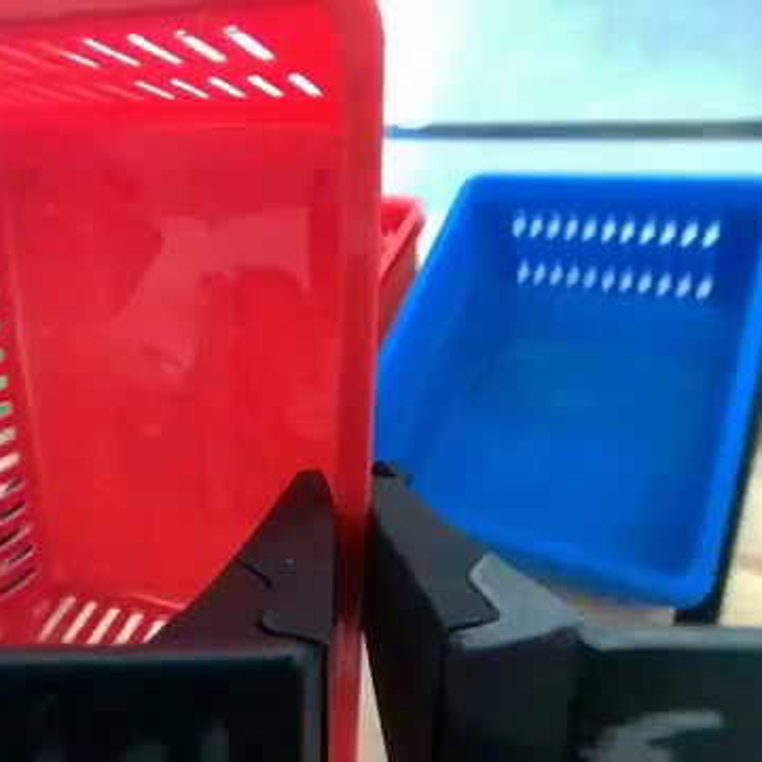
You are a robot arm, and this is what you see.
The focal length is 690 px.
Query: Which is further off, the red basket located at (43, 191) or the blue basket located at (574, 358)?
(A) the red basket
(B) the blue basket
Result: B
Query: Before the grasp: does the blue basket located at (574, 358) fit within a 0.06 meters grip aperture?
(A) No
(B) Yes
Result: A
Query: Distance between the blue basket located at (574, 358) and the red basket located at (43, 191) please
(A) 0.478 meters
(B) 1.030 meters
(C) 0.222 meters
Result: C
